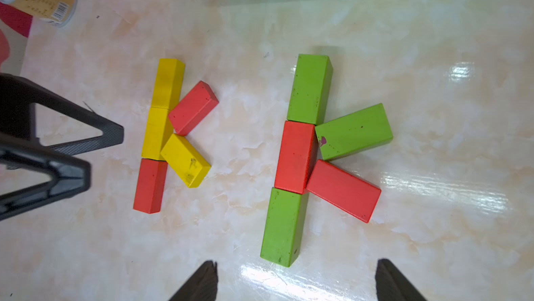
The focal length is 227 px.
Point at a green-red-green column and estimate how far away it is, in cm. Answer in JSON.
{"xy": [296, 155], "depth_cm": 20.4}
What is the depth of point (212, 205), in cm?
25.9
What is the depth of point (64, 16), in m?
0.369
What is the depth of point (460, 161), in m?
0.193
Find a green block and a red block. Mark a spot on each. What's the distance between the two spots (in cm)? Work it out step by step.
Green block: pixel (354, 131), depth ~ 19.1 cm
Red block: pixel (343, 191), depth ~ 19.1 cm
Offset in the image plane ~ 4.7 cm
Depth offset = 19.1 - 19.1 = 0.0 cm
Total distance = sqrt(offset in the image plane**2 + depth offset**2) = sqrt(4.7**2 + 0.0**2) = 4.7 cm
